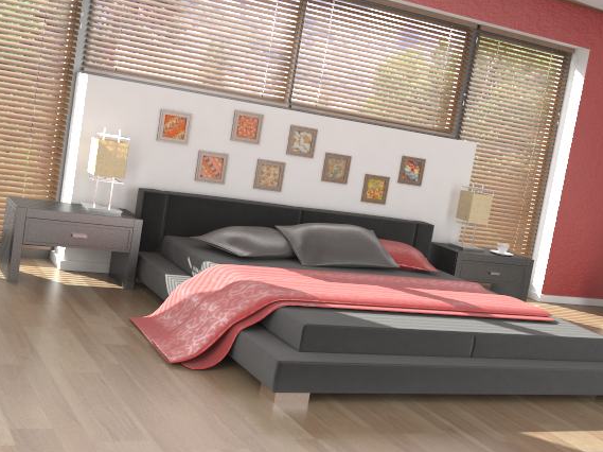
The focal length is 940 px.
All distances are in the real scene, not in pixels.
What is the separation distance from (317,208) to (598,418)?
273 cm

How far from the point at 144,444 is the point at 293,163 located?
342 centimetres

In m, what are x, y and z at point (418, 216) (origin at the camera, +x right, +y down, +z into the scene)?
(0.87, -0.07, 6.95)

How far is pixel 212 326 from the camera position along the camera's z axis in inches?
172

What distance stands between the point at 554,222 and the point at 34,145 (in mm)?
4105

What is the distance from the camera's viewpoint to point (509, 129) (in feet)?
24.8

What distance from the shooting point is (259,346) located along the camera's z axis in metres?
4.08

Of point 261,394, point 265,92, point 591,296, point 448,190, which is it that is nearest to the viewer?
point 261,394

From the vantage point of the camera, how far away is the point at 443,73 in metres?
7.13

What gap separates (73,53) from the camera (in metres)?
6.04

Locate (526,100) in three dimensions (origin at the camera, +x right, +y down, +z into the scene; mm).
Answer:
(1816, -1018, 7506)

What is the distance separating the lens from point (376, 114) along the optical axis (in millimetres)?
6949

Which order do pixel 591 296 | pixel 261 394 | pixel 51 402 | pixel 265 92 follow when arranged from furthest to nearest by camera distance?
pixel 591 296 > pixel 265 92 > pixel 261 394 > pixel 51 402

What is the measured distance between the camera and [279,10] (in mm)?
6510

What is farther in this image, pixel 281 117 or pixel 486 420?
pixel 281 117

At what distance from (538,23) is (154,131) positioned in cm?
316

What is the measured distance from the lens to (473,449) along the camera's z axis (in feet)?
12.2

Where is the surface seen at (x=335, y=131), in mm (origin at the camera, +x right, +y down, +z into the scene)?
(238, -657, 6537)

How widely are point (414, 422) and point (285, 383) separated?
58cm

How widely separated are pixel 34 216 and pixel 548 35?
4159 millimetres

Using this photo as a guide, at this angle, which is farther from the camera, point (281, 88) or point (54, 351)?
point (281, 88)

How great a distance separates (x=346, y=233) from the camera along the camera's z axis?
590cm

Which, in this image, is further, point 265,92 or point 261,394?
point 265,92
